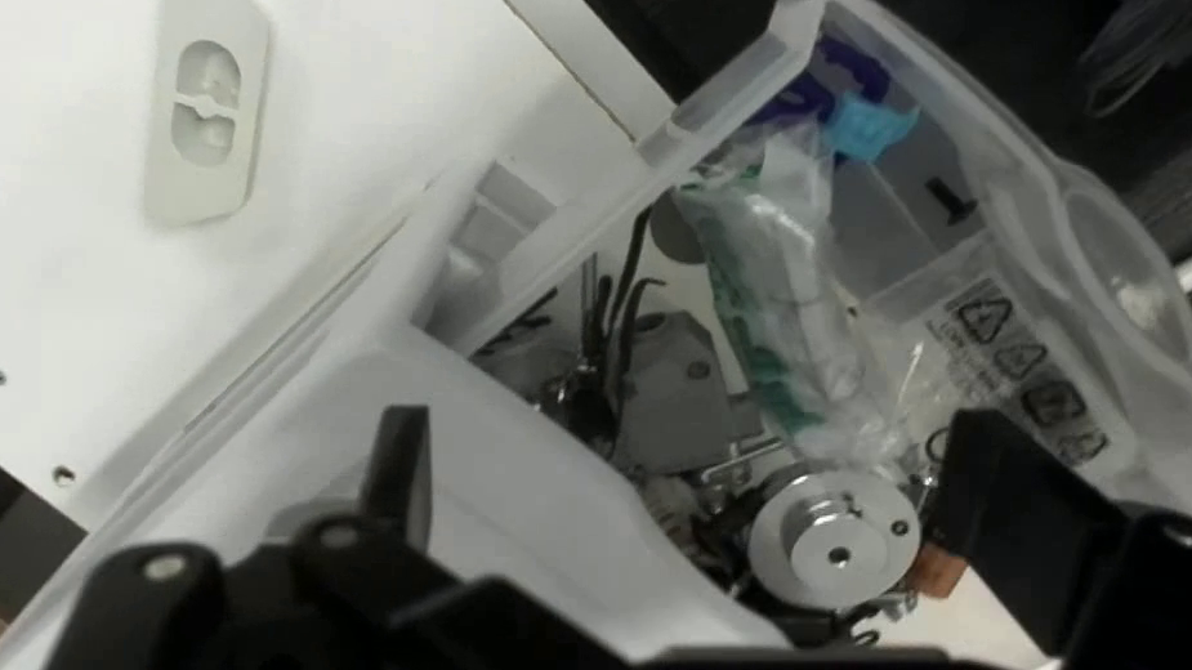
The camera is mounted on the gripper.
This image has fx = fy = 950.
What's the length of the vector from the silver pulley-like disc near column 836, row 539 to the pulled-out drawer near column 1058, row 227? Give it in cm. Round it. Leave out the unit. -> 10
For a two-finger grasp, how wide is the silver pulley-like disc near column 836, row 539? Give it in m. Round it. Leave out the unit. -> 0.04
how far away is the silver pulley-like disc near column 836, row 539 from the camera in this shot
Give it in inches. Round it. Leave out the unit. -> 9
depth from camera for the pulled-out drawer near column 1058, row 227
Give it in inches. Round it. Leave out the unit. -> 7
